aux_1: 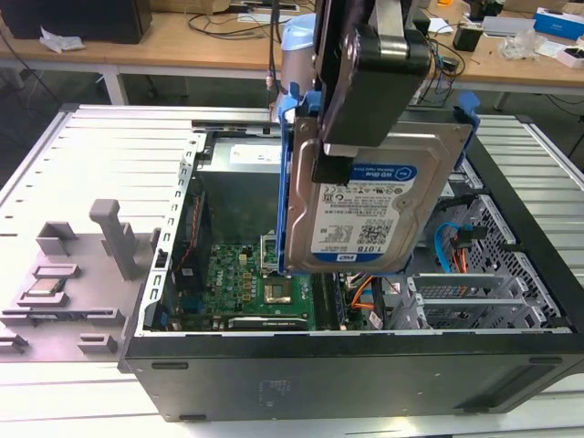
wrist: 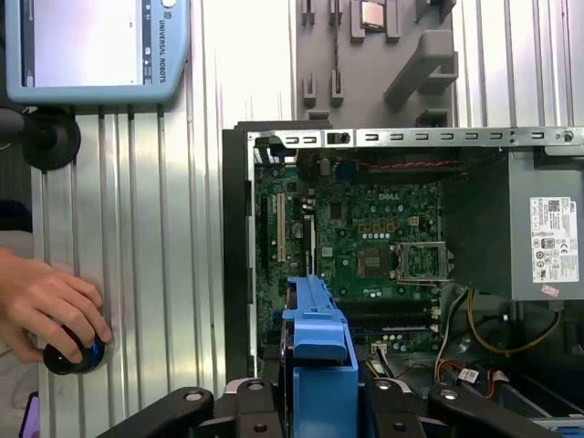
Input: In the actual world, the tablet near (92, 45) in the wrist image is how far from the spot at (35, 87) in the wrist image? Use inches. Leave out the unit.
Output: 3
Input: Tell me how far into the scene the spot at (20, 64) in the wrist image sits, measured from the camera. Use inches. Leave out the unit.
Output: 18
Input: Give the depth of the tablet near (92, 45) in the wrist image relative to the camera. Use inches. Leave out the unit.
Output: 18
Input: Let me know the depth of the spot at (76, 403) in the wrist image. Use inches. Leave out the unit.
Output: 19
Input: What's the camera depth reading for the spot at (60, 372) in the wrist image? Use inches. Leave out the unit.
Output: 17
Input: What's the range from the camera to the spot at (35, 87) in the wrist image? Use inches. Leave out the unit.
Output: 18
